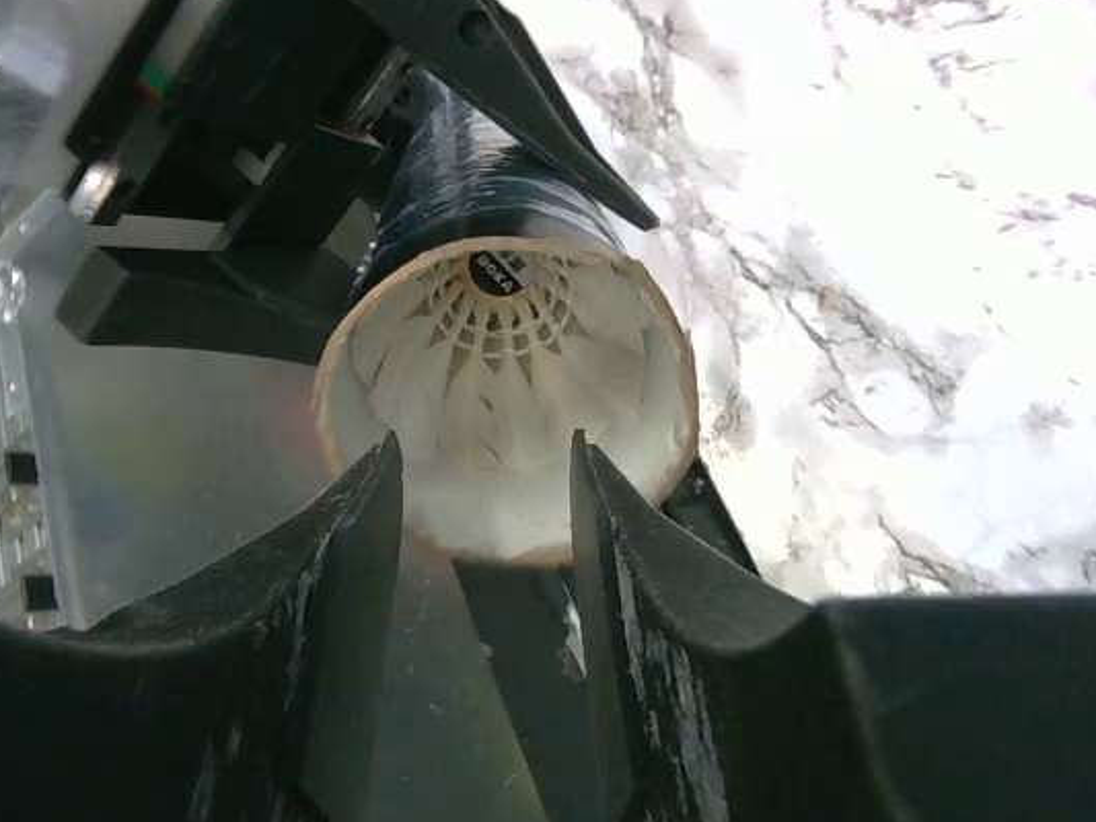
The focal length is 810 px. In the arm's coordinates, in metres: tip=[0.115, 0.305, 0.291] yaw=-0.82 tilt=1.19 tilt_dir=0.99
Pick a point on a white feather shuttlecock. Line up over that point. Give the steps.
White feather shuttlecock: pixel (482, 375)
Spot straight below the gripper: (544, 471)
Error right in the picture ≈ -0.018 m
Error up in the picture ≈ 0.023 m
Picture right, in the arm's axes = (cos(yaw), sin(yaw)) = (cos(-0.82), sin(-0.82)) = (0.682, -0.731)
Picture up, in the arm's axes = (-sin(yaw), cos(yaw)) = (0.731, 0.682)
Move = error right × picture right + error up × picture up = -0.018 × (0.682, -0.731) + 0.023 × (0.731, 0.682) = (0.005, 0.029) m
Target = tip + move = (0.115, 0.305) + (0.005, 0.029) = (0.120, 0.334) m
Distance to move = √(0.005² + 0.029²) = 0.029 m
Lined up to begin with (within 0.02 m)? 0.029 ≥ 0.02, so no
